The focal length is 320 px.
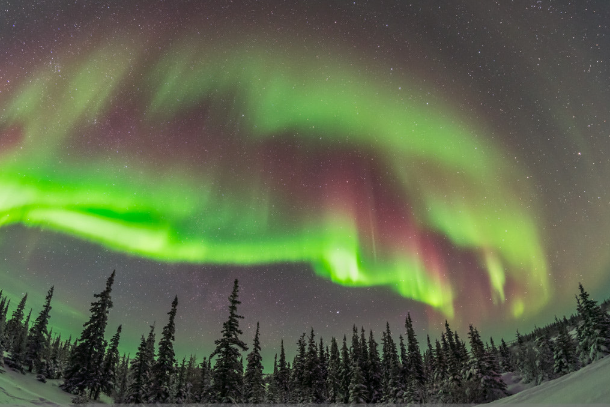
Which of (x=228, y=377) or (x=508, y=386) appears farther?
(x=508, y=386)

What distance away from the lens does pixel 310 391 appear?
55.3 meters

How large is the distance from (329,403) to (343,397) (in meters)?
7.62

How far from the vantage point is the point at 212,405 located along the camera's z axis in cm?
3125

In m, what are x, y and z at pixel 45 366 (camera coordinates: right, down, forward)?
(-44.55, 28.21, 50.52)

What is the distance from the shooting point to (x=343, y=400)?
51327 millimetres

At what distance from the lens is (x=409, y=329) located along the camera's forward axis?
7010 centimetres

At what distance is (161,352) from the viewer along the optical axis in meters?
37.1

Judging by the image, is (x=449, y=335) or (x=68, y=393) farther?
(x=449, y=335)

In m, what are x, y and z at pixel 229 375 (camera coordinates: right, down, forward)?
(-7.86, 17.66, 31.30)

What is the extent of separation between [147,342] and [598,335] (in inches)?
2563

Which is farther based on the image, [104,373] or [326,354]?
[326,354]

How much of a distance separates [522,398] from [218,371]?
30132 mm

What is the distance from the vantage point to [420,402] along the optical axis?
4694 centimetres

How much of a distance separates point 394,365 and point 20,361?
65.7 metres

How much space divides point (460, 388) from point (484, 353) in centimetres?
570

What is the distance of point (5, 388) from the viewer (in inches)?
512

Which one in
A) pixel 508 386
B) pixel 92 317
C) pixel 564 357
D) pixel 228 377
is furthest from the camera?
pixel 508 386

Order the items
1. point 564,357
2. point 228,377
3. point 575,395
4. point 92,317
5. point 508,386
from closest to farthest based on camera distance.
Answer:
point 575,395, point 228,377, point 92,317, point 564,357, point 508,386

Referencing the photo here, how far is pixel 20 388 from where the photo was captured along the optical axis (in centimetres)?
1499

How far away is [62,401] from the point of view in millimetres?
33732

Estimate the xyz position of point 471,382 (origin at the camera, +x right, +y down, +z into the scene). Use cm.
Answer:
(2077, 2286, 4117)

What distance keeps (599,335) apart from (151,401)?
58.8m
